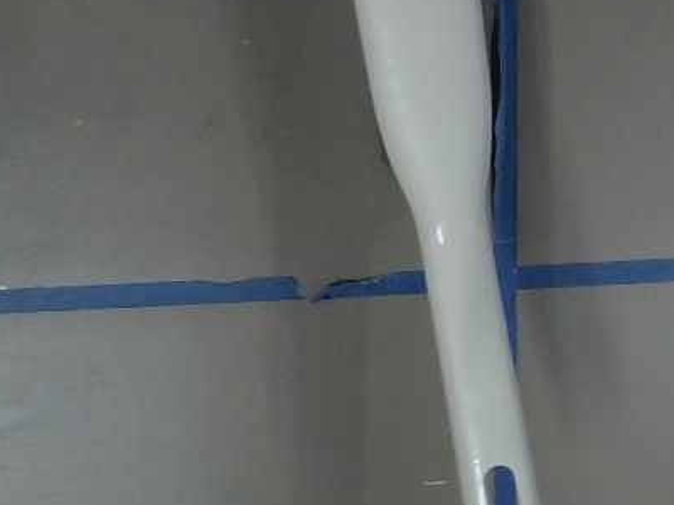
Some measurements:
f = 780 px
<question>How much is the distance from the spot at [423, 34] to the spot at [652, 167] in inches?</question>
<answer>4.7 inches</answer>
<question>Is the spot at [59, 253] out past 7 inches from the camera?</question>
<answer>yep</answer>
<question>What's the distance to the spot at [602, 470] from the camera position in inches?</question>
<answer>13.0 inches</answer>
<question>What distance is there between the spot at [602, 470] and the spot at [59, 253] in inches?</question>
<answer>9.6 inches</answer>
<question>Estimate how far from the lens the spot at [315, 462] is. Report lengths in inches.</question>
<answer>12.9 inches</answer>
<question>Please verify whether the lens is less than 9 inches from the spot at [120, 411].</question>
<answer>nope</answer>
<question>So how far away from us is the spot at [602, 435] in this picture in inches?</question>
<answer>12.8 inches</answer>
<question>am i right that the spot at [652, 167] is further from camera than the spot at [423, 34]</question>
<answer>yep</answer>
